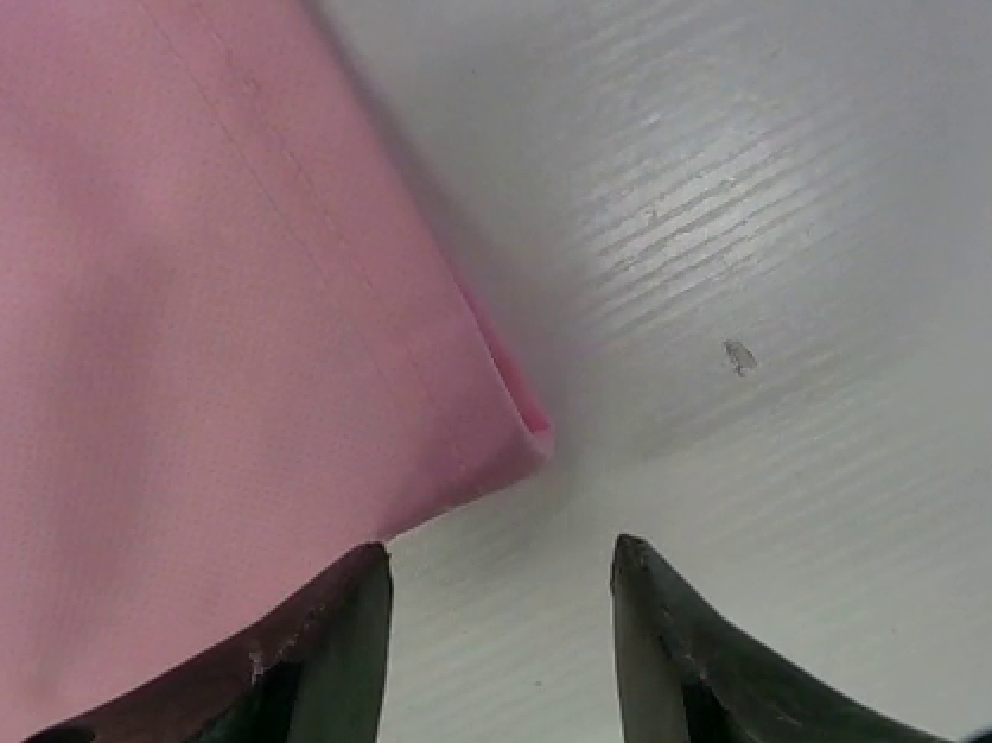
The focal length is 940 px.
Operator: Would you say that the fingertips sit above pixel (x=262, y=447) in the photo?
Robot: No.
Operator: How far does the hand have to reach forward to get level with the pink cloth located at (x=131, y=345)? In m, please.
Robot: 0.024 m.
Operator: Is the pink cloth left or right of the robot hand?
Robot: Left.
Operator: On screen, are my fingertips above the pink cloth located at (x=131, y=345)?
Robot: No.
